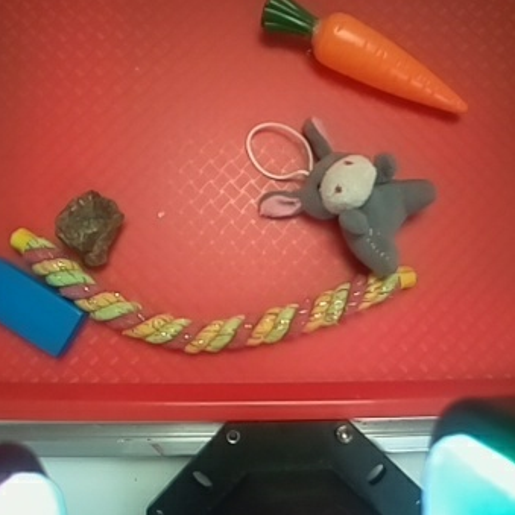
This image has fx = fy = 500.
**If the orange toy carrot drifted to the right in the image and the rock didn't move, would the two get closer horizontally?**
No.

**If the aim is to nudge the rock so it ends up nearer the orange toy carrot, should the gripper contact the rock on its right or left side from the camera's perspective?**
Left.

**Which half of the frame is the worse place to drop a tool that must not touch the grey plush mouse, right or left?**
Right.

